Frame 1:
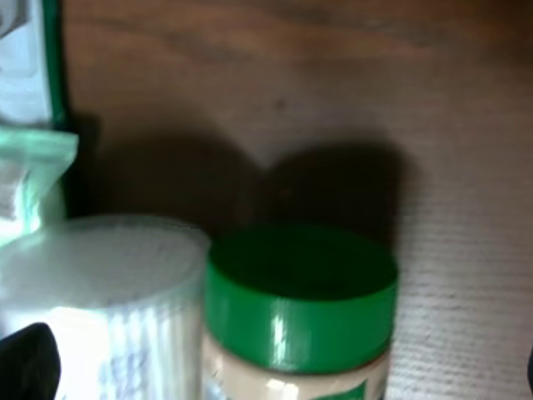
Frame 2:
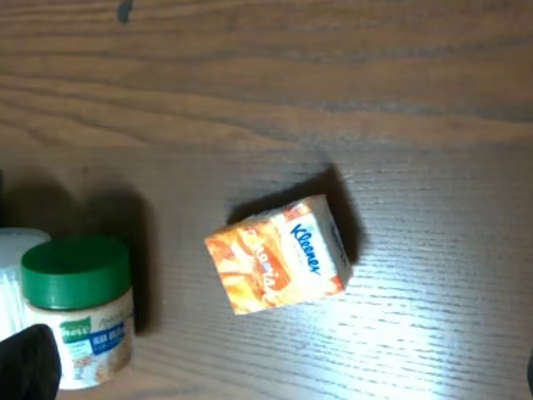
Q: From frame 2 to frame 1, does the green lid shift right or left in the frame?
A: Right
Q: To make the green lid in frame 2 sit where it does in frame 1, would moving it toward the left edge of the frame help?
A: No
